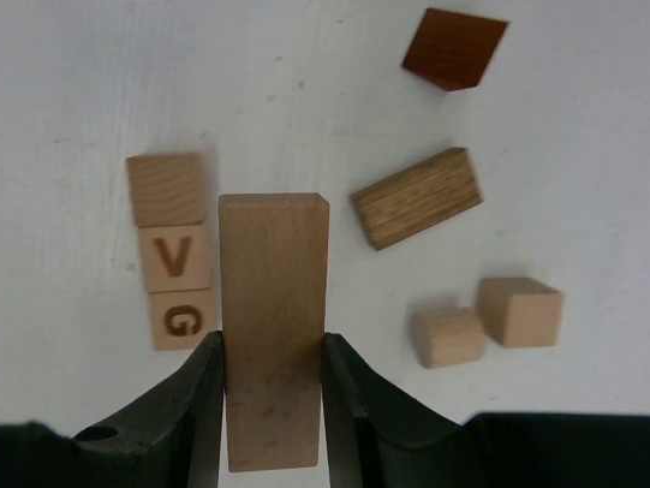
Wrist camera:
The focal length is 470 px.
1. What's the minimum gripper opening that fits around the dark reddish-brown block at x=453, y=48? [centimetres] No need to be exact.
4 centimetres
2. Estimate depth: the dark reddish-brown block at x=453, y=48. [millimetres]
215 millimetres
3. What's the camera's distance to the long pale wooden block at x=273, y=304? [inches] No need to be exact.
5 inches
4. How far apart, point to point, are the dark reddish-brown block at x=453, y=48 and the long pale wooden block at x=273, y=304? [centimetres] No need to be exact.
16 centimetres
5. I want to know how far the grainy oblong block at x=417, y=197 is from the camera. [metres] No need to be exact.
0.23 metres
